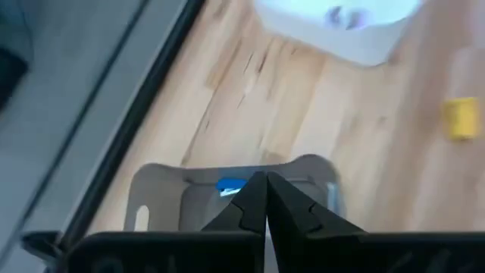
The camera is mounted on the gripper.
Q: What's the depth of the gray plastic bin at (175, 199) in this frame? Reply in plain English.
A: Looking through the camera, the gray plastic bin at (175, 199) is about 29.1 centimetres away.
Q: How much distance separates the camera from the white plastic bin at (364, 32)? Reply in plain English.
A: The camera depth at the white plastic bin at (364, 32) is 23.7 centimetres.
